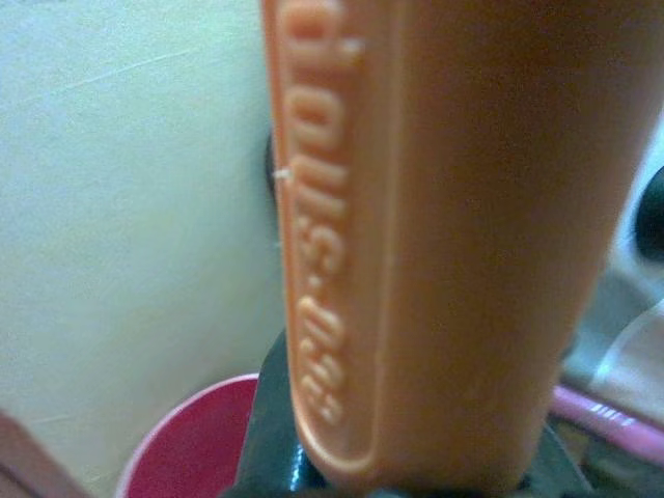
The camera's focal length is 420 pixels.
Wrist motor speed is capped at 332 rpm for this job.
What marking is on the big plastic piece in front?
It has raised lettering running along its length.

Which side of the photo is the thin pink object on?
The right side

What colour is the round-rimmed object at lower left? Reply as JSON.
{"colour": "pinkish red"}

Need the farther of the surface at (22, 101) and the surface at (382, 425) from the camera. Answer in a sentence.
The surface at (22, 101) is more distant.

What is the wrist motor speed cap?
332 rpm

